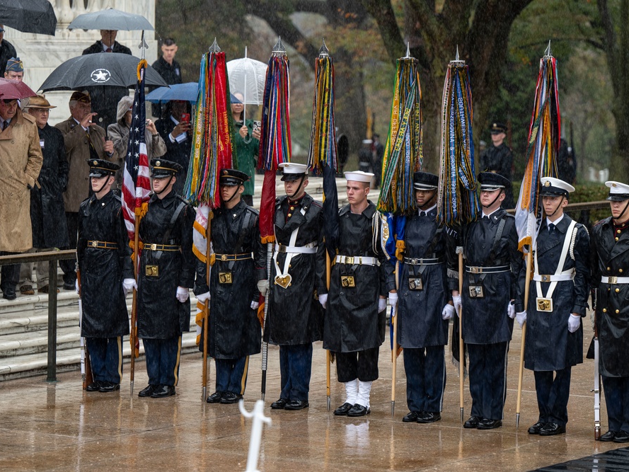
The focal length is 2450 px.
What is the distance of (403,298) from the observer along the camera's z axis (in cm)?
1892

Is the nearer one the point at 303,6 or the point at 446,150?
the point at 446,150

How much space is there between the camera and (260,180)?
41.4 metres

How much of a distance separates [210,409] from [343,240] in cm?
174

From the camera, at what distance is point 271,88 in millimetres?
20518

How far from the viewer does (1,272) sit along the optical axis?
22393 millimetres

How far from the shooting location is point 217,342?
66.0 feet

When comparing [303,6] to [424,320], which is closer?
[424,320]

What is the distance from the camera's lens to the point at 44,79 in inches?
1328

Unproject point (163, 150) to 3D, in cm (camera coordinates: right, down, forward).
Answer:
(-162, -92, 2639)

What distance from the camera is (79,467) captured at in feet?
51.2

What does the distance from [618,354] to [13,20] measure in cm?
1070

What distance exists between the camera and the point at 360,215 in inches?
754

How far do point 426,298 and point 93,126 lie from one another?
8.37 m

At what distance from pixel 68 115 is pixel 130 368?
12.6 meters

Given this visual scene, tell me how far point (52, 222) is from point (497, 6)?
30.2 ft

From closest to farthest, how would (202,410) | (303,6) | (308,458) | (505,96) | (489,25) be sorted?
(308,458) < (202,410) < (489,25) < (505,96) < (303,6)

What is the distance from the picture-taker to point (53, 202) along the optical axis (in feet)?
83.4

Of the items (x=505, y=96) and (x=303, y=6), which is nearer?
(x=505, y=96)

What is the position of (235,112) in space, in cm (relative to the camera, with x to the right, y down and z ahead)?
(-87, -136, 2705)

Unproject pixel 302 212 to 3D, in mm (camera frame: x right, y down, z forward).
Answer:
(-96, -186, 19548)

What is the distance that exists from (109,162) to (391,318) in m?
3.13

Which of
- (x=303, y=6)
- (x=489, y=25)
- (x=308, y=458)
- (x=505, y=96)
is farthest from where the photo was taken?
(x=303, y=6)
